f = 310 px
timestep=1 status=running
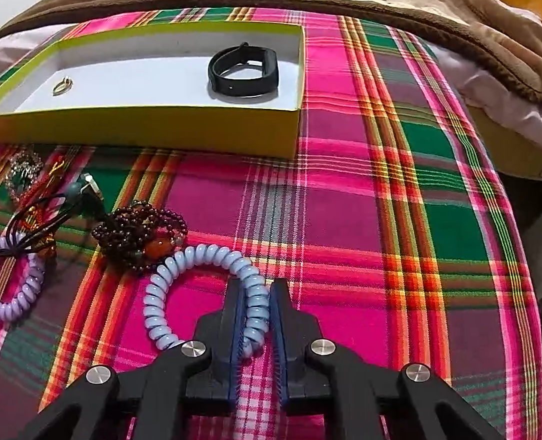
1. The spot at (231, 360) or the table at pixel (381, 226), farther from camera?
table at pixel (381, 226)
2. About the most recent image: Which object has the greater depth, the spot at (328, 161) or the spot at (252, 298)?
spot at (328, 161)
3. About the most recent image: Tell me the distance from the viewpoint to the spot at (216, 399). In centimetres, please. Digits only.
6.4
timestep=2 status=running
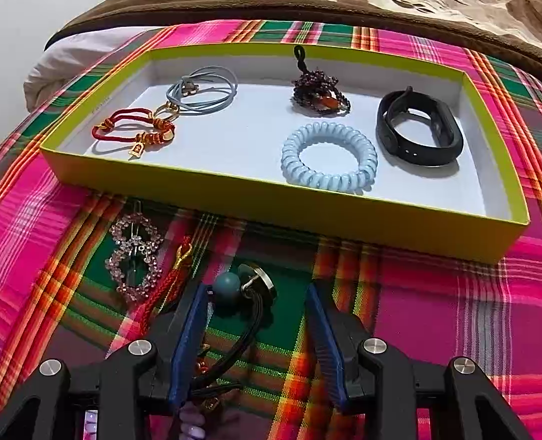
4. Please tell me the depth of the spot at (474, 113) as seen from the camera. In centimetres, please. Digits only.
16.6
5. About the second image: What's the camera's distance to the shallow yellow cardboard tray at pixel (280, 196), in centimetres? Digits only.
12.5
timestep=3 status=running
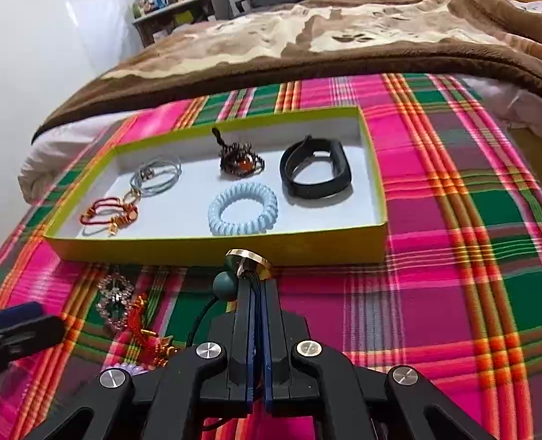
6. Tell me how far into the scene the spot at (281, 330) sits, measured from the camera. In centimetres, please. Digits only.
8.8
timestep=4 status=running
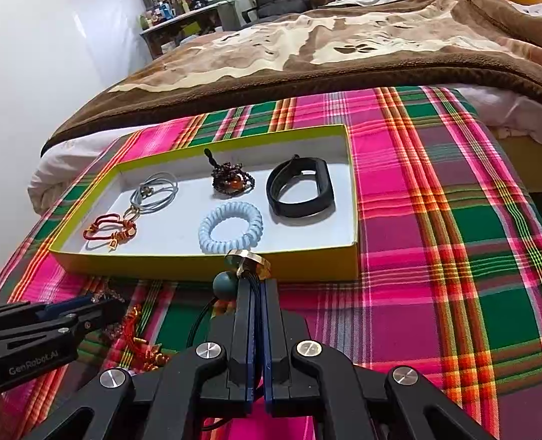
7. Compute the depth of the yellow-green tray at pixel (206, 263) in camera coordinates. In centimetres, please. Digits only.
19.5
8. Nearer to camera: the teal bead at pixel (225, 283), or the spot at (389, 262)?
teal bead at pixel (225, 283)
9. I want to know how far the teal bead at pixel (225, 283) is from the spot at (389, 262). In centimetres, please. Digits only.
11.8
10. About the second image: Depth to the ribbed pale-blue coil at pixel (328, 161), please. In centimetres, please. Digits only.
16.8
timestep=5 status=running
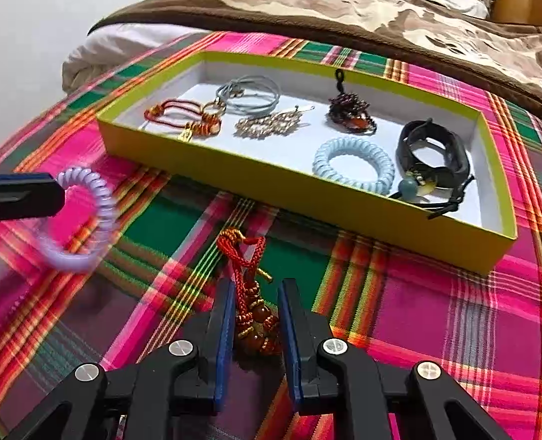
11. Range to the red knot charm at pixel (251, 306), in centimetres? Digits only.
12.8
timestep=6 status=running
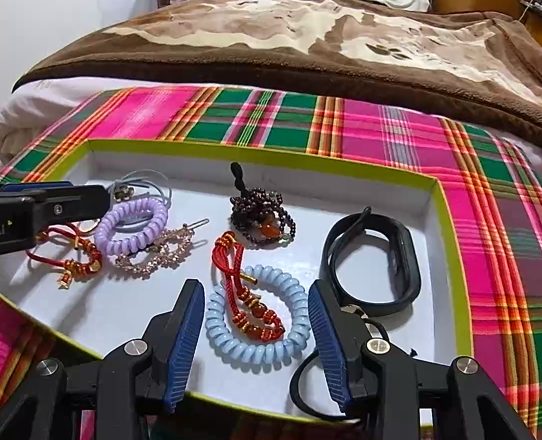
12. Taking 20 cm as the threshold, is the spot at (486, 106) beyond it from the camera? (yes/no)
Yes.
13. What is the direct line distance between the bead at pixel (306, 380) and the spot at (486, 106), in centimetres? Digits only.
46.7
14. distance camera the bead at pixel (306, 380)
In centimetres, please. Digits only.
12.9
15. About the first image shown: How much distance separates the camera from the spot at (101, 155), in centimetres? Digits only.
17.4
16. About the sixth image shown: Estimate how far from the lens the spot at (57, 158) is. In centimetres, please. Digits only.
26.0
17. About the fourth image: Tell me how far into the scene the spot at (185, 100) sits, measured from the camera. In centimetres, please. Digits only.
59.4
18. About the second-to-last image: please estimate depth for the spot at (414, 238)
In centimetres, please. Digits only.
14.7
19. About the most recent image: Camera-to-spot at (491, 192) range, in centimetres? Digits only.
21.6
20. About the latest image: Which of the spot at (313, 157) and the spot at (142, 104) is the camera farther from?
spot at (142, 104)
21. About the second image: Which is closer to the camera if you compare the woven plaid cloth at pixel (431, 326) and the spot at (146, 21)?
woven plaid cloth at pixel (431, 326)
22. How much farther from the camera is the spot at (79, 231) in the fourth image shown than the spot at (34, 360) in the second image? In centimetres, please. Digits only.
17.6
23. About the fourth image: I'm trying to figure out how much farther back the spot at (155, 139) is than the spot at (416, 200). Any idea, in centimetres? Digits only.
22.4
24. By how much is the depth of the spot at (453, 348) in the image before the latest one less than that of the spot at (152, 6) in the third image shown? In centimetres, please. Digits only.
183.3
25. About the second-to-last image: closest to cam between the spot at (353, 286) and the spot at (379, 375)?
spot at (379, 375)
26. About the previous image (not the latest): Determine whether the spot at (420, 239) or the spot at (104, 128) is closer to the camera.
spot at (420, 239)
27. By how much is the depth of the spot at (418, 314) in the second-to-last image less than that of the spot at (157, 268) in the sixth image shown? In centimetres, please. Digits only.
3.8
